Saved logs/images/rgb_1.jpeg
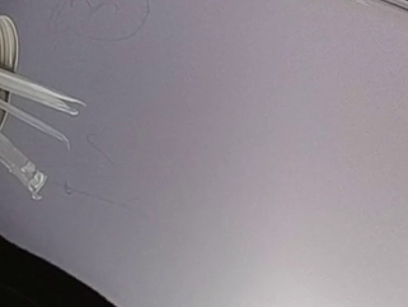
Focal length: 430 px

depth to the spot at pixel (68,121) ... 0.65 meters.
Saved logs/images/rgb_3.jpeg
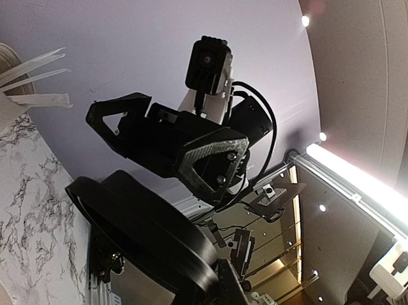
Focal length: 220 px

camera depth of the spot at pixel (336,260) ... 3.18 meters.
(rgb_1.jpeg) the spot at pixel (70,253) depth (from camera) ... 0.63 meters.
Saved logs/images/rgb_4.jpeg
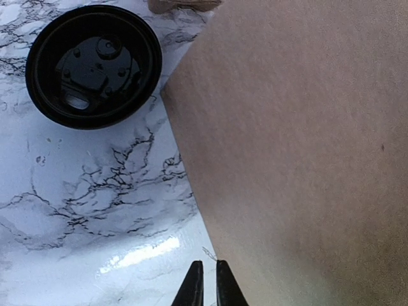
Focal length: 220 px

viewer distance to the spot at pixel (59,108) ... 0.11 meters.
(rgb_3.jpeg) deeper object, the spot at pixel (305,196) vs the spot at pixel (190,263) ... The spot at pixel (305,196).
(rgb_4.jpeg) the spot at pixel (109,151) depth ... 0.14 meters.
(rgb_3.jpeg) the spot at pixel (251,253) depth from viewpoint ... 0.71 meters.
